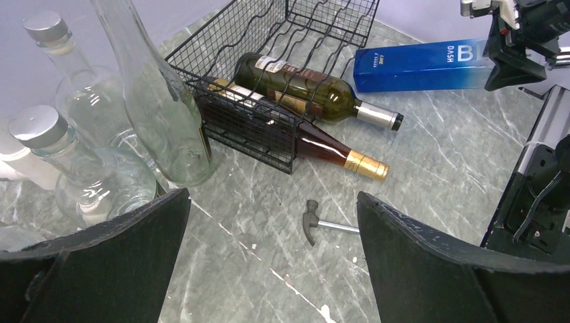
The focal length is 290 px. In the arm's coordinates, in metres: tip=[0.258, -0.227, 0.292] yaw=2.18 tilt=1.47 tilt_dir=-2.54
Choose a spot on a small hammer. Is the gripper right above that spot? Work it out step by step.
Small hammer: at (322, 224)
Spot straight below the gripper: (273, 293)
Error right in the image ≈ 0.070 m
Error up in the image ≈ 0.091 m
Image right, in the arm's axes = (cos(yaw), sin(yaw)) = (cos(2.18), sin(2.18)) = (-0.572, 0.820)
Image up, in the arm's axes = (-sin(yaw), cos(yaw)) = (-0.820, -0.572)
Move = error right × image right + error up × image up = 0.070 × (-0.572, 0.820) + 0.091 × (-0.820, -0.572) = (-0.115, 0.005) m
Target = tip + move = (0.258, -0.227) + (-0.115, 0.005) = (0.143, -0.222) m
Distance to move = √((-0.115)² + 0.005²) = 0.115 m
Lined up (within 0.02 m)? 0.115 ≥ 0.02, so no
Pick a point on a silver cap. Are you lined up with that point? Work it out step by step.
Silver cap: at (378, 115)
Spot straight below the gripper: (273, 293)
Error right in the image ≈ 0.158 m
Error up in the image ≈ 0.249 m
Image right, in the arm's axes = (cos(yaw), sin(yaw)) = (cos(2.18), sin(2.18)) = (-0.572, 0.820)
Image up, in the arm's axes = (-sin(yaw), cos(yaw)) = (-0.820, -0.572)
Move = error right × image right + error up × image up = 0.158 × (-0.572, 0.820) + 0.249 × (-0.820, -0.572) = (-0.295, -0.013) m
Target = tip + move = (0.258, -0.227) + (-0.295, -0.013) = (-0.037, -0.240) m
Distance to move = √((-0.295)² + (-0.013)²) = 0.295 m
Lined up (within 0.02 m)? 0.295 ≥ 0.02, so no
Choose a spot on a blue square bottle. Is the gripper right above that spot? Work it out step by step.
Blue square bottle: at (423, 65)
Spot straight below the gripper: (273, 293)
Error right in the image ≈ 0.235 m
Error up in the image ≈ 0.325 m
Image right, in the arm's axes = (cos(yaw), sin(yaw)) = (cos(2.18), sin(2.18)) = (-0.572, 0.820)
Image up, in the arm's axes = (-sin(yaw), cos(yaw)) = (-0.820, -0.572)
Move = error right × image right + error up × image up = 0.235 × (-0.572, 0.820) + 0.325 × (-0.820, -0.572) = (-0.401, 0.007) m
Target = tip + move = (0.258, -0.227) + (-0.401, 0.007) = (-0.143, -0.220) m
Distance to move = √((-0.401)² + 0.007²) = 0.401 m
Lined up (within 0.02 m)? 0.401 ≥ 0.02, so no
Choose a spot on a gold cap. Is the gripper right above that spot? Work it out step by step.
Gold cap: at (367, 165)
Spot straight below the gripper: (273, 293)
Error right in the image ≈ 0.133 m
Error up in the image ≈ 0.167 m
Image right, in the arm's axes = (cos(yaw), sin(yaw)) = (cos(2.18), sin(2.18)) = (-0.572, 0.820)
Image up, in the arm's axes = (-sin(yaw), cos(yaw)) = (-0.820, -0.572)
Move = error right × image right + error up × image up = 0.133 × (-0.572, 0.820) + 0.167 × (-0.820, -0.572) = (-0.213, 0.014) m
Target = tip + move = (0.258, -0.227) + (-0.213, 0.014) = (0.045, -0.213) m
Distance to move = √((-0.213)² + 0.014²) = 0.213 m
Lined up (within 0.02 m)? 0.213 ≥ 0.02, so no
